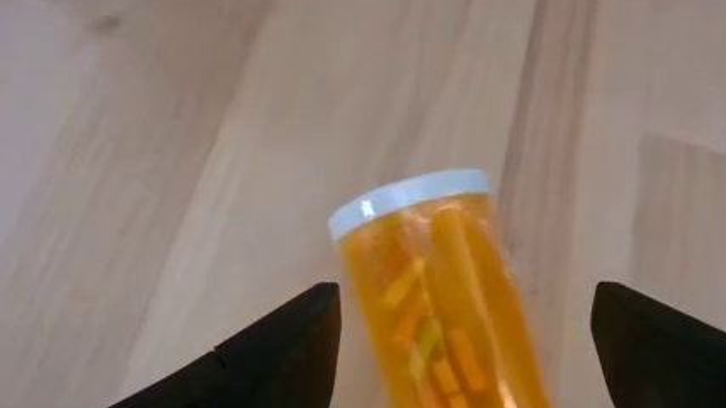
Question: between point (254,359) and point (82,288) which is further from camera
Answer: point (82,288)

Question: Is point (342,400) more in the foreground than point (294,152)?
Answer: yes

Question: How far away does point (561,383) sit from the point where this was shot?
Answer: 6.1 inches

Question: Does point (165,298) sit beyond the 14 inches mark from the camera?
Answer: no

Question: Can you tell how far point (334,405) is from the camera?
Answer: 6.1 inches

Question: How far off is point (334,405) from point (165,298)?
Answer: 2.3 inches

